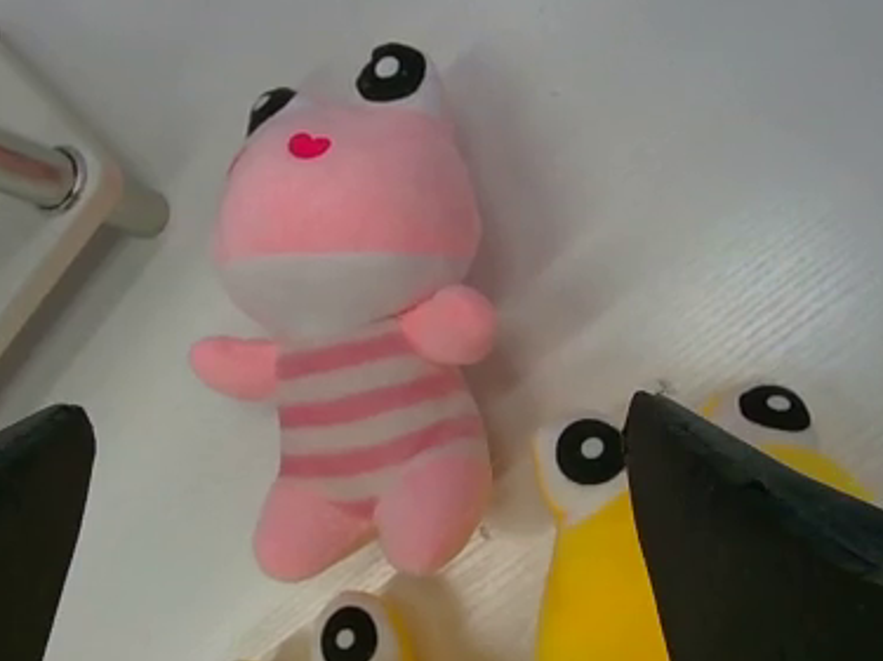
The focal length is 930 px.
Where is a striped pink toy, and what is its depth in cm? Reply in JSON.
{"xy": [349, 229], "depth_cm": 31.8}
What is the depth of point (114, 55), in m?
0.47
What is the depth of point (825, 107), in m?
0.35
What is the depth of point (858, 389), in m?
0.33
